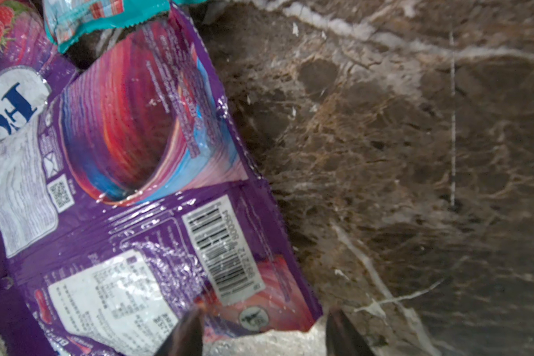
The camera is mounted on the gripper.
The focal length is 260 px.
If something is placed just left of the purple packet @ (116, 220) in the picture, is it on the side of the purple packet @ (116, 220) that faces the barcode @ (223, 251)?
no
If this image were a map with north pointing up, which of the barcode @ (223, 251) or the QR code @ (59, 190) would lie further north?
the QR code
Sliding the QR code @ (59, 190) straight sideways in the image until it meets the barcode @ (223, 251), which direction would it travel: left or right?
right
